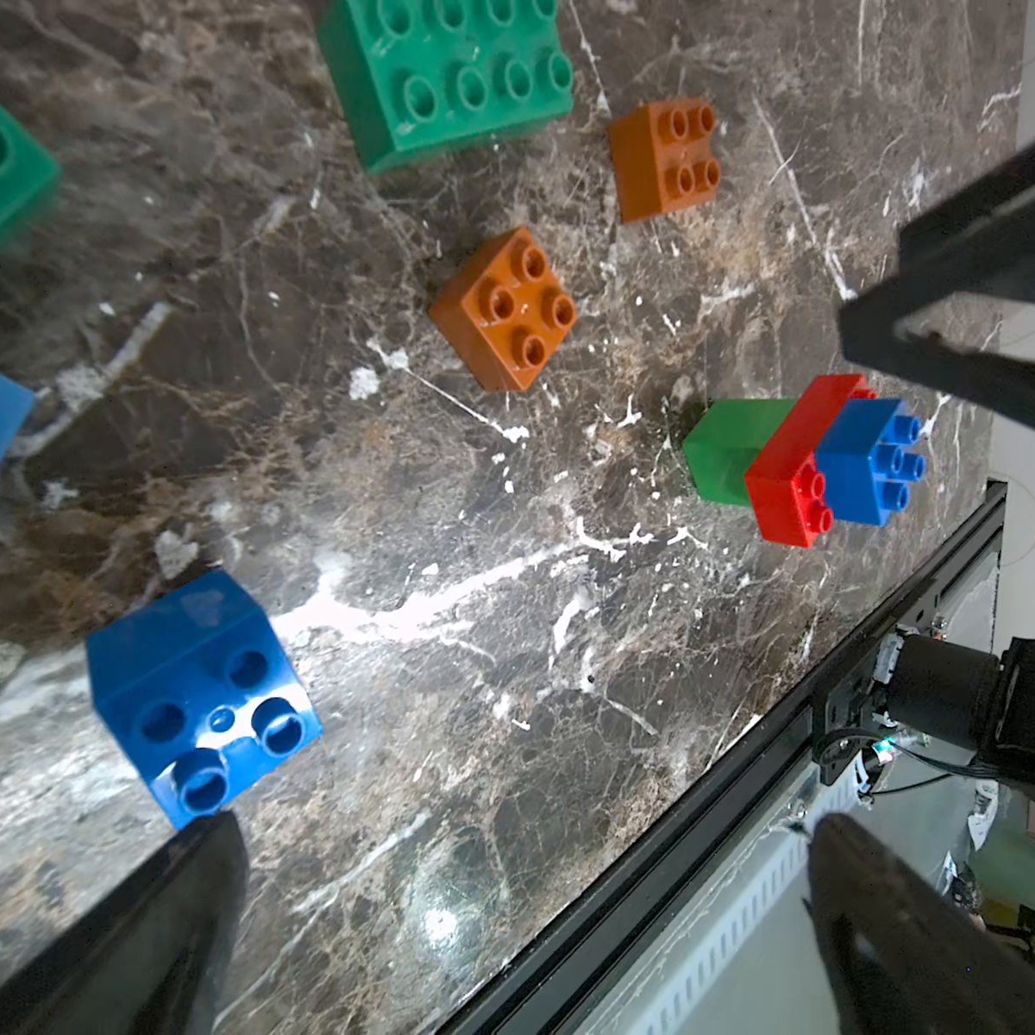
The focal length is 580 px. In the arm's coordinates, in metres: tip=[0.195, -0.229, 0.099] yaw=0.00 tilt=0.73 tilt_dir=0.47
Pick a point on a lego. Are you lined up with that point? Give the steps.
Lego: at (449, 73)
Where the gripper would land if it went straight down: (317, 663)
Error right in the image ≈ 0.034 m
Error up in the image ≈ 0.146 m
Image right, in the arm's axes = (cos(yaw), sin(yaw)) = (cos(0.00), sin(0.00)) = (1.000, 0.000)
Image up, in the arm's axes = (-sin(yaw), cos(yaw)) = (0.000, 1.000)
Move = error right · image right + error up · image up = 0.034 · (1.000, 0.000) + 0.146 · (0.000, 1.000) = (0.034, 0.146) m
Goal = tip + move = (0.195, -0.229) + (0.034, 0.146) = (0.229, -0.083) m
Length of the move = √(0.034² + 0.146²) = 0.150 m
Lined up (within 0.02 m)? 0.150 ≥ 0.02, so no
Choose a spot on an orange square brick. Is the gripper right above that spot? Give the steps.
Orange square brick: at (501, 310)
Where the gripper would land if it went straight down: (317, 663)
Error right in the image ≈ 0.050 m
Error up in the image ≈ 0.094 m
Image right, in the arm's axes = (cos(yaw), sin(yaw)) = (cos(0.00), sin(0.00)) = (1.000, 0.000)
Image up, in the arm's axes = (-sin(yaw), cos(yaw)) = (0.000, 1.000)
Move = error right · image right + error up · image up = 0.050 · (1.000, 0.000) + 0.094 · (0.000, 1.000) = (0.050, 0.094) m
Goal = tip + move = (0.195, -0.229) + (0.050, 0.094) = (0.245, -0.135) m
Length of the move = √(0.050² + 0.094²) = 0.106 m
Lined up (within 0.02 m)? 0.106 ≥ 0.02, so no
